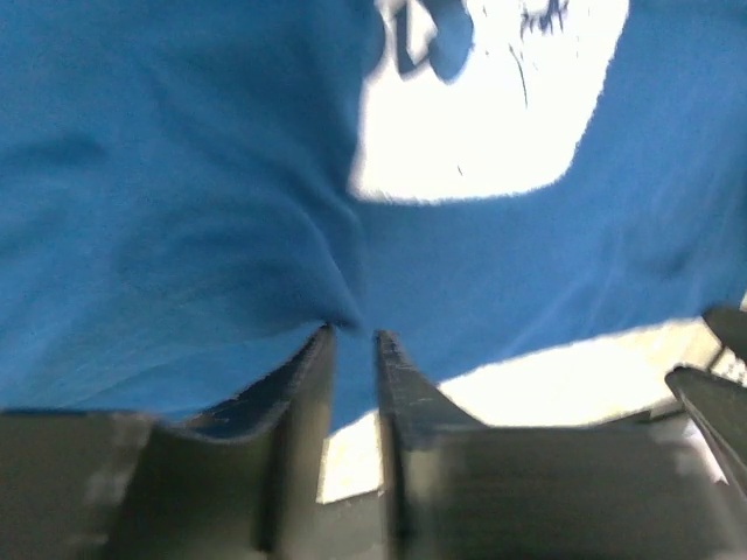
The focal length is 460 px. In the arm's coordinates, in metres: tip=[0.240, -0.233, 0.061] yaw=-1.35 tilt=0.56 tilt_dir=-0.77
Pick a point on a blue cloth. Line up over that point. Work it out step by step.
Blue cloth: at (184, 230)
Where the gripper would land: (304, 269)
Gap right in the picture ≈ -0.040 m
Gap up in the picture ≈ 0.024 m
Picture right, in the arm's axes = (cos(yaw), sin(yaw)) = (cos(-1.35), sin(-1.35)) = (0.219, -0.976)
Picture up, in the arm's axes = (-sin(yaw), cos(yaw)) = (0.976, 0.219)
Move = gap right * picture right + gap up * picture up = -0.040 * (0.219, -0.976) + 0.024 * (0.976, 0.219) = (0.015, 0.044) m
Goal = tip + move = (0.240, -0.233) + (0.015, 0.044) = (0.255, -0.189) m
Distance to move = sqrt(0.015^2 + 0.044^2) = 0.046 m
Lined up already (within 0.02 m)? 0.046 >= 0.02, so no
